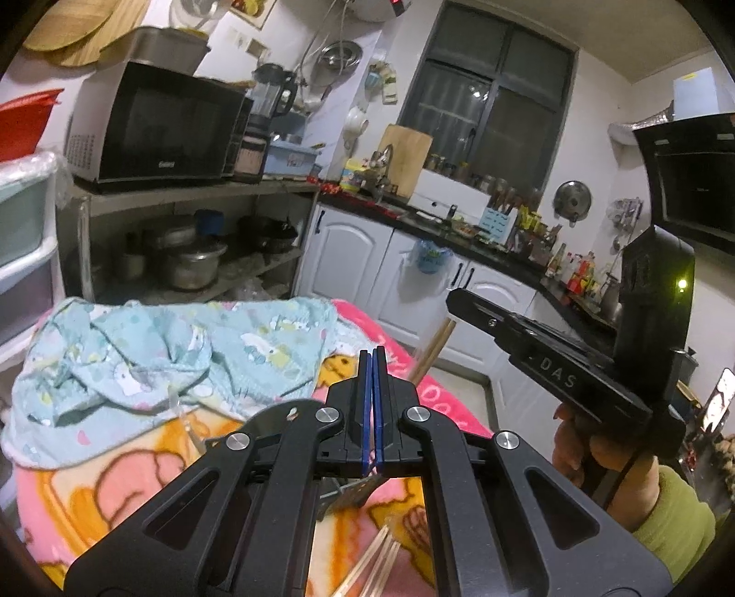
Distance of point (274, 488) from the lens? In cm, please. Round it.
Around 5 centimetres
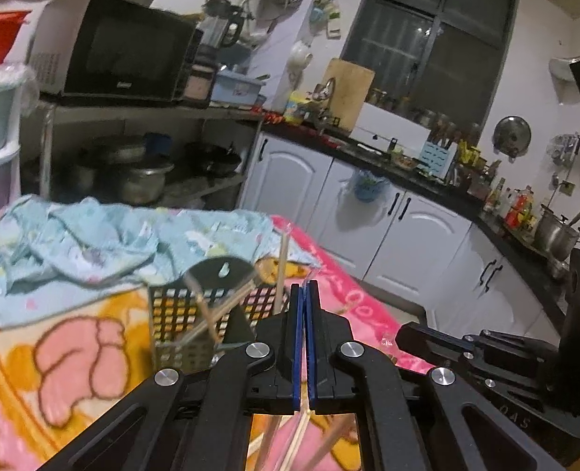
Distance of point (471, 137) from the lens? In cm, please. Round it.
Around 161 centimetres
